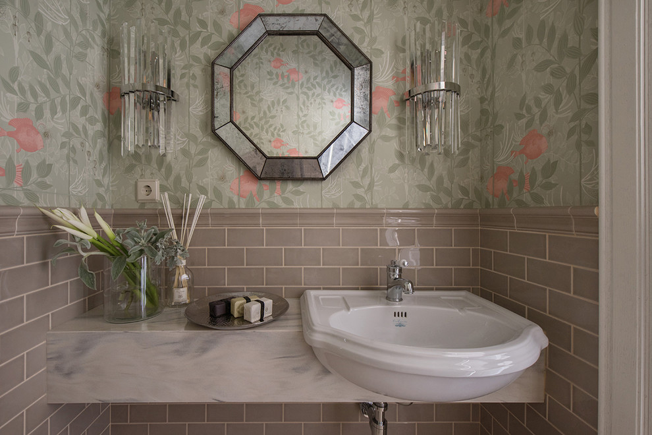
- Camera-to-glass vase at column 133, row 292 range, in centimetres? Round it.
- 93 cm
- Between the silver tray at column 228, row 320 and the glass vase at column 133, row 292, what's the distance, in centimetres? Round it.
- 27 cm
- What depth does the camera see the glass bottle with label at, in centimetres? Round it.
- 105 cm
- Straight-line distance, the marble countertop at column 208, row 366 to the mirror frame at column 246, row 143, in centimetres? Round it.
- 66 cm
- depth check: the mirror frame at column 246, row 143 beyond the silver tray? True or false?
- True
